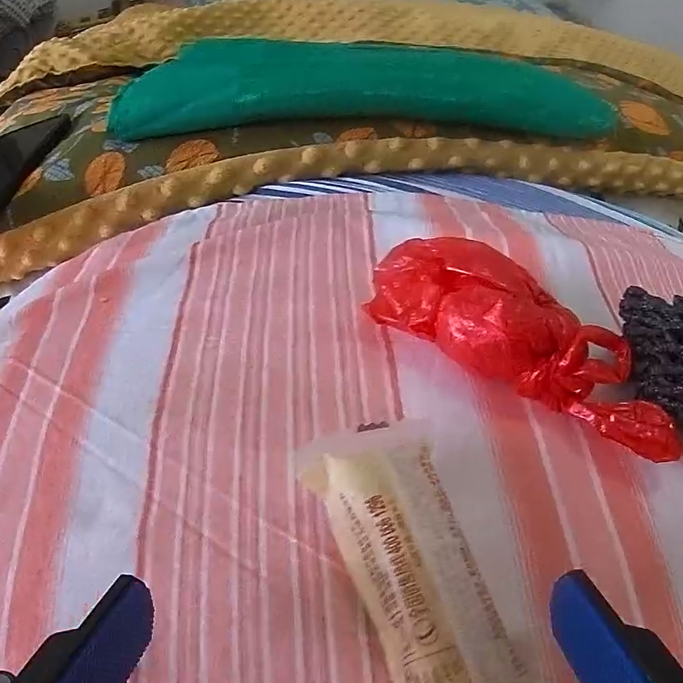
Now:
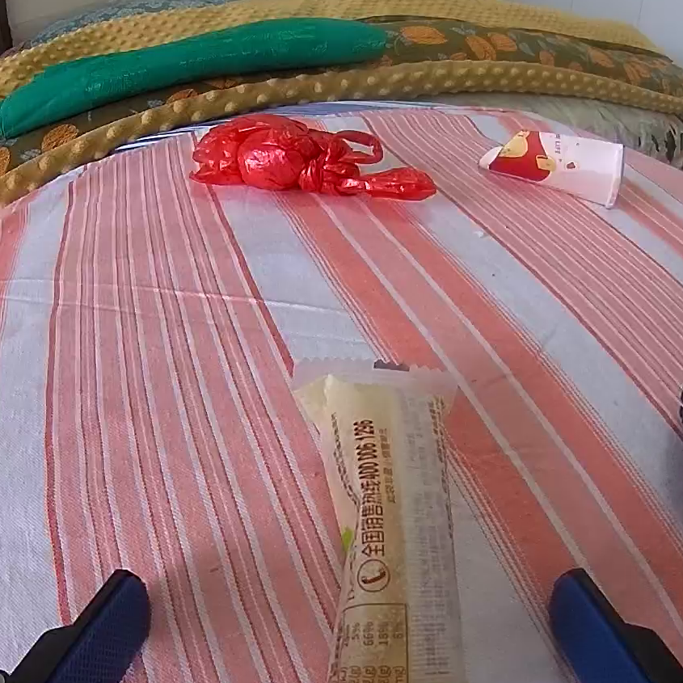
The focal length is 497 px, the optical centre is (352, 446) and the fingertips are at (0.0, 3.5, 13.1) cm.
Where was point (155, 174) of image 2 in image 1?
[311, 268]
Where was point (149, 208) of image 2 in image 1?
[297, 339]
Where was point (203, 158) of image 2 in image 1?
[386, 293]
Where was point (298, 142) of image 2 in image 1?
[529, 327]
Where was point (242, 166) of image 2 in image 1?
[442, 328]
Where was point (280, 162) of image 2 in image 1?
[499, 349]
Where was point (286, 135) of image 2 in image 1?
[516, 310]
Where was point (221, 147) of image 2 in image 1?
[416, 286]
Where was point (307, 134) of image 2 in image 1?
[542, 313]
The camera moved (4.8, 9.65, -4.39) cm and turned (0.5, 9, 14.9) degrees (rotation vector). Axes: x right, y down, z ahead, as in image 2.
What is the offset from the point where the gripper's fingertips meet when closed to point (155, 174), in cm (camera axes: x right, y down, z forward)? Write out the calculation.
Match in image 1: (311, 268)
Lens distortion: too large to triangulate
Estimated depth: about 24.7 cm
Right of the camera: about -11.8 cm
Down from the camera: about -16.3 cm
From the fingertips = (right, down, depth) - fingertips = (-11.8, -16.3, 24.7) - (0.0, 3.5, 13.1) = (-11.8, -19.8, 11.6) cm
Would the fingertips close on that exact spot? no
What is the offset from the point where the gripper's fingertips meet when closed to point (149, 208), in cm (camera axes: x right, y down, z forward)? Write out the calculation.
Match in image 1: (297, 339)
Lens distortion: too large to triangulate
Estimated depth: about 22.1 cm
Right of the camera: about -10.5 cm
Down from the camera: about -12.3 cm
From the fingertips = (right, down, depth) - fingertips = (-10.5, -12.3, 22.1) - (0.0, 3.5, 13.1) = (-10.5, -15.8, 9.0) cm
Would the fingertips close on that exact spot? no
